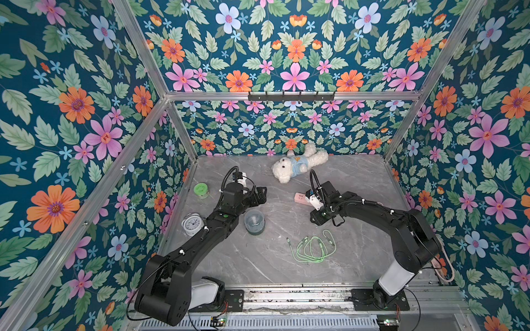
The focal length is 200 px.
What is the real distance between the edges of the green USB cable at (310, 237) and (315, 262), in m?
0.10
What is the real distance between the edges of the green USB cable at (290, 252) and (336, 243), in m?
0.20
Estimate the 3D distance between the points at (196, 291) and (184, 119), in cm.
84.8
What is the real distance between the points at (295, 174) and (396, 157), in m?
0.62
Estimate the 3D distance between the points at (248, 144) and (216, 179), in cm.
27.7
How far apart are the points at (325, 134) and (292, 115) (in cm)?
23.3
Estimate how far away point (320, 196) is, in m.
0.77
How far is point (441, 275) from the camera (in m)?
0.85
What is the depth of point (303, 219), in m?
0.97
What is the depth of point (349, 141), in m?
1.19
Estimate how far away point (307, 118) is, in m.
1.07
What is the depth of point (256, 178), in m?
1.13
